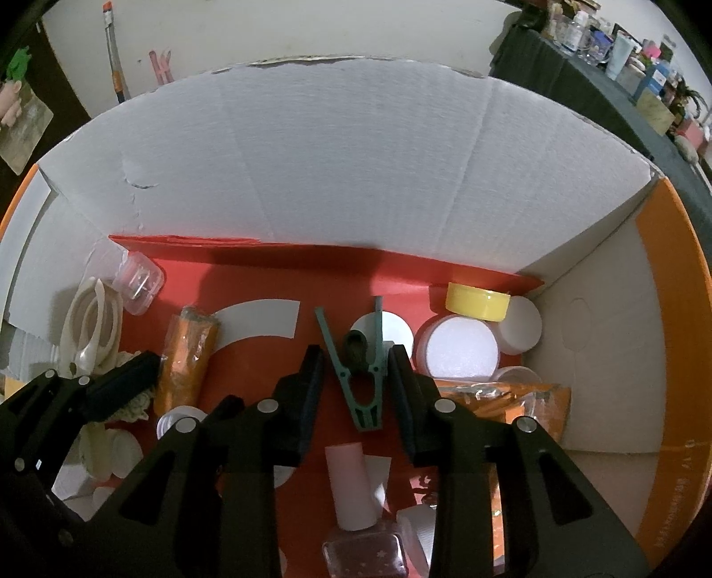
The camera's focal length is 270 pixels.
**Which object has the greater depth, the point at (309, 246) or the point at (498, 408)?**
the point at (309, 246)

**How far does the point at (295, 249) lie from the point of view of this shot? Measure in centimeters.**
12.1 cm

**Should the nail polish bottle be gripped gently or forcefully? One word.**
Gently

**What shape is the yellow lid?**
It is round, like a short, flat cylinder.

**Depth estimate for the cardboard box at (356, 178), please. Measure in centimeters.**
8.1 cm

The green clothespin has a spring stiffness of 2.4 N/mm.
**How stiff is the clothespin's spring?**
2.4 N/mm

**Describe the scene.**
A black gripper reaches into an open cardboard box with a red bottom. Inside are a green clothespin, round lids, a small bottle, a white cord and orange items in clear plastic. Outside the box, a paintbrush lies on a white surface and assorted bottles and other items sit on a dark cloth.

